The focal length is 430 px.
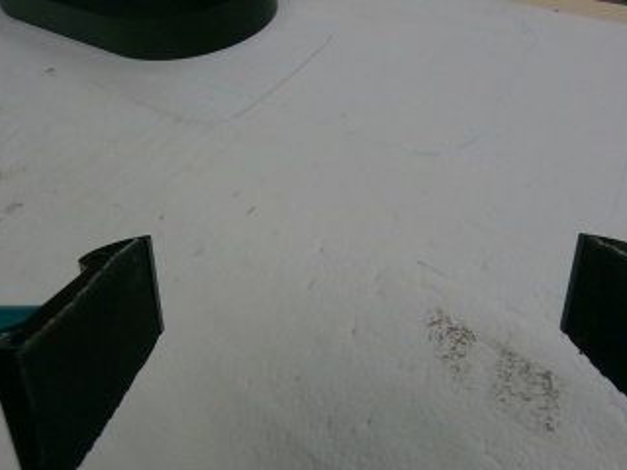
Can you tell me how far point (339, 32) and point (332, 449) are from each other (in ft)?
0.943

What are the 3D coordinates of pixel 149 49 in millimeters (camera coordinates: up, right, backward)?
(134, -118, -306)

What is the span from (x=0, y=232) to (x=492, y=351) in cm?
23.3

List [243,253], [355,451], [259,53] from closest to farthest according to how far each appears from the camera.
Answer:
1. [355,451]
2. [243,253]
3. [259,53]

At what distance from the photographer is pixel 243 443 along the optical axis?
143 millimetres

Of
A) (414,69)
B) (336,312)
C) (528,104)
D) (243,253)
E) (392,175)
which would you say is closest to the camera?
(336,312)

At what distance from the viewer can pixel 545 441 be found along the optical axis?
0.137 metres

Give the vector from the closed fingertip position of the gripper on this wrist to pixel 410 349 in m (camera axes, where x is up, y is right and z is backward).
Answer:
(-0.037, 0.027, -0.048)

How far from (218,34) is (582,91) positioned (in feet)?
0.800

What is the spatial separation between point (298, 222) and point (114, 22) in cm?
21.6

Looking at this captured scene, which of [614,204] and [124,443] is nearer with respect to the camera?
[124,443]

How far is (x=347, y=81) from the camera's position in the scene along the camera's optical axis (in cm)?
27.6

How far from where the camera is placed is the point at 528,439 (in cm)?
13.8

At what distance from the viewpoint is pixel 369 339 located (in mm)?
164

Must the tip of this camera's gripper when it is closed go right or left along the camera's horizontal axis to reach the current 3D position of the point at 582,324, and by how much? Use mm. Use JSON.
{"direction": "right", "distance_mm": 45}

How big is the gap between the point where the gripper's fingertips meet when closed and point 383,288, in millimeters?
70

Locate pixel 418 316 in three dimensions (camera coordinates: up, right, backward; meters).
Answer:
(-0.032, 0.042, -0.169)

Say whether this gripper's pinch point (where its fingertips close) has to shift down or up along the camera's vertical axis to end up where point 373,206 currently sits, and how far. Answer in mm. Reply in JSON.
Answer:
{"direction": "up", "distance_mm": 20}

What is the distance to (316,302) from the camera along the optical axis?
6.90 inches

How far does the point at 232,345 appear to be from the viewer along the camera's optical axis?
166 mm

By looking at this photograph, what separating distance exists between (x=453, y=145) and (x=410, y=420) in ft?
0.482

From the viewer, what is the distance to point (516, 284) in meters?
0.174

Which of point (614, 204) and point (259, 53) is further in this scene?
point (259, 53)

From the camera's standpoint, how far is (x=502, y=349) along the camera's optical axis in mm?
158

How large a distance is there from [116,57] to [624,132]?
337mm

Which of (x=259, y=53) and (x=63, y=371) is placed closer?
(x=63, y=371)

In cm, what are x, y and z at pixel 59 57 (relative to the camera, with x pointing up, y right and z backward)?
(13.6, -19.4, -32.4)
